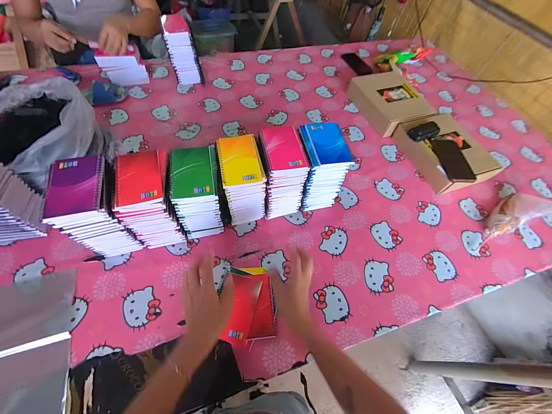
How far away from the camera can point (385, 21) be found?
5.533 feet

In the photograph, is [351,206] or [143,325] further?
[351,206]

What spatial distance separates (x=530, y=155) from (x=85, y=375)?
5.011 feet

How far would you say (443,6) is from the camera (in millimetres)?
1441

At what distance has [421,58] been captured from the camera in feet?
3.914

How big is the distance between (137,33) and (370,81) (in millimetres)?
913

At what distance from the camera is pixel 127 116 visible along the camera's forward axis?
87.1 cm

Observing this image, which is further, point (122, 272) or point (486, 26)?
point (486, 26)

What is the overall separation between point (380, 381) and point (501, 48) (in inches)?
69.48

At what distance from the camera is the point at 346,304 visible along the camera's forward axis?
22.88 inches

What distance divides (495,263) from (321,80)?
3.050ft

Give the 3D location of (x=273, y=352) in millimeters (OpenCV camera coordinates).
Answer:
(-6, 314, 519)

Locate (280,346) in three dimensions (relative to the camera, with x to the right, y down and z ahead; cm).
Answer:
(0.9, 30.4, 52.6)

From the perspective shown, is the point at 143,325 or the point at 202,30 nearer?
the point at 143,325

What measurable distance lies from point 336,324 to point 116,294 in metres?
0.511

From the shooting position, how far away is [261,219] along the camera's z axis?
681mm

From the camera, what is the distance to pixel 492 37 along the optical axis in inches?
46.47

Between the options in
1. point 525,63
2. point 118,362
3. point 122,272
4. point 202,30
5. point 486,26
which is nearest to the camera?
point 118,362

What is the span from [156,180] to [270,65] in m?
0.903

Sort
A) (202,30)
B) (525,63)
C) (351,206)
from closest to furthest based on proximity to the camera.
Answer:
(351,206)
(525,63)
(202,30)

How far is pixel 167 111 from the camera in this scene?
89.7 cm

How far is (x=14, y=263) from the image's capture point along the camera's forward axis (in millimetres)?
577

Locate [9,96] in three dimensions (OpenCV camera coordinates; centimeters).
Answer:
(-78.1, -32.4, 70.5)
